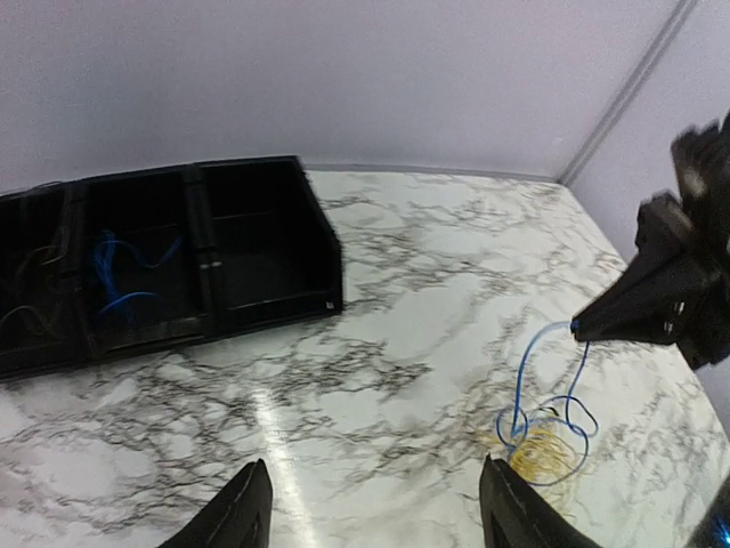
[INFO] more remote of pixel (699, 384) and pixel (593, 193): pixel (593, 193)
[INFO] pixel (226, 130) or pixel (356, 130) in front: pixel (226, 130)
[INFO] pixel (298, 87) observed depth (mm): 451
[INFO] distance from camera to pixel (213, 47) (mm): 363
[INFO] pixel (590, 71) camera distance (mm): 578
